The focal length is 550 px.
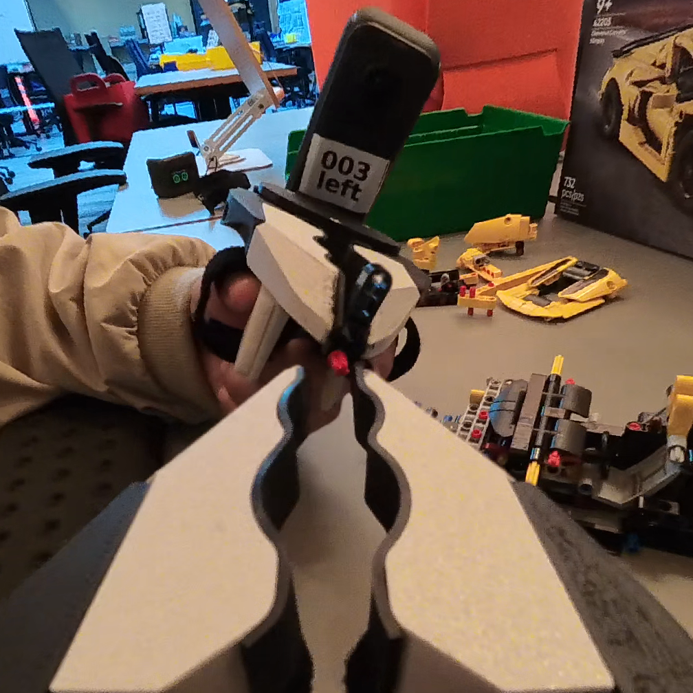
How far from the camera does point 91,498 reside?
10.87 inches

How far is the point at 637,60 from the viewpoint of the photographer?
571 mm

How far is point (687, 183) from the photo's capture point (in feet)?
1.76

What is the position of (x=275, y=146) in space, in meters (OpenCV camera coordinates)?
(-0.157, -0.420, 1.296)

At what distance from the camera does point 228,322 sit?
25.0cm

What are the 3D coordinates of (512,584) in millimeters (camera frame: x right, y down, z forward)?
(23, 33, 72)

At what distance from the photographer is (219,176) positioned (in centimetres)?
91.6

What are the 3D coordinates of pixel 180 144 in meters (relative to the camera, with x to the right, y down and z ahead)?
(-0.431, -0.502, 1.531)

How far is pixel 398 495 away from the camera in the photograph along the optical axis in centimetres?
9.2

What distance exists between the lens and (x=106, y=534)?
80 mm

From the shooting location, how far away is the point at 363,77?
26.6cm

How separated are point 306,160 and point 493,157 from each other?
1.336ft

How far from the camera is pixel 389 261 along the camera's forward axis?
0.24 metres
